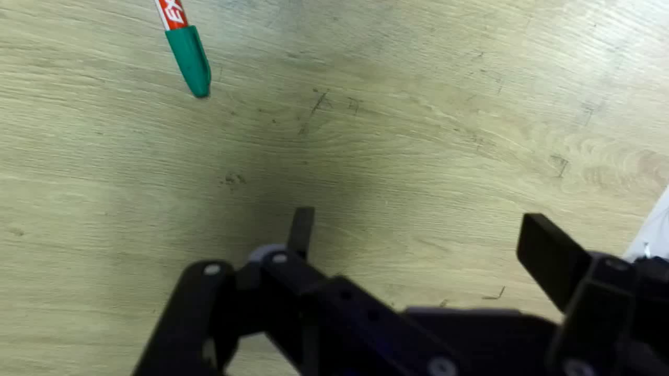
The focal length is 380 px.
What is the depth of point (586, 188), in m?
0.459
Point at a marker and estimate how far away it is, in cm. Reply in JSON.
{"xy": [182, 34], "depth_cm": 28.4}
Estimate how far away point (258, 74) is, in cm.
32.1
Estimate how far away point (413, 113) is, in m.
0.368
